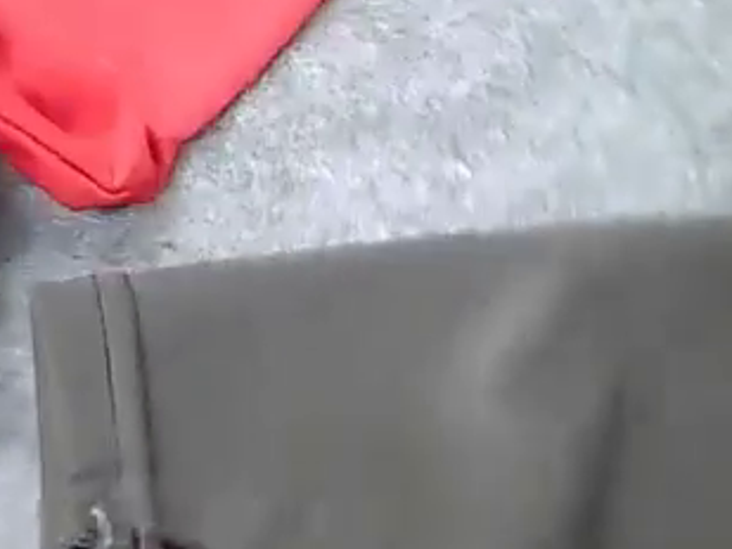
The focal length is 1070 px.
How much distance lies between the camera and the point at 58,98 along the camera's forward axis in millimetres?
206

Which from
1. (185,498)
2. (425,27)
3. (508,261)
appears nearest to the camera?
(185,498)

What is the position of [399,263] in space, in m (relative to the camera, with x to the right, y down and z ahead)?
(0.006, -0.002, 0.221)

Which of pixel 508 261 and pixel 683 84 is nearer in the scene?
pixel 508 261

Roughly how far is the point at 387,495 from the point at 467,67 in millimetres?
101

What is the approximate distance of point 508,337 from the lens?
216mm

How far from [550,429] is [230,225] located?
0.251ft

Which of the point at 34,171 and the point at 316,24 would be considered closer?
the point at 34,171

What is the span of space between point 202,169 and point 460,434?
7.9 centimetres

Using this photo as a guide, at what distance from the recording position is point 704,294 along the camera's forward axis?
0.227 m

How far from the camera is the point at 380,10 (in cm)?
25.3

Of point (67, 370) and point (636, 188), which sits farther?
point (636, 188)

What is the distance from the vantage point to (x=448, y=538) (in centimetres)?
19.9

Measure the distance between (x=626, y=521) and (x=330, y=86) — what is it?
0.361 ft

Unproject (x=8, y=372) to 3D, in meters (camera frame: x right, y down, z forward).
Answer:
(-0.072, 0.019, 0.209)

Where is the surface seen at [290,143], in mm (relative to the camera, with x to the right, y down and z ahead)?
(-16, -28, 237)

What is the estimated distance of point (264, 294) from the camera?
0.214 metres

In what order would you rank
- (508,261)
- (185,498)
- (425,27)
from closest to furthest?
(185,498) < (508,261) < (425,27)

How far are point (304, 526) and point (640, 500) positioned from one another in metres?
0.063

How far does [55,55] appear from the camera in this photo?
0.676 feet

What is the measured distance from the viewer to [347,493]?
201mm

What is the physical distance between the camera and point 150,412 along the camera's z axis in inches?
7.86
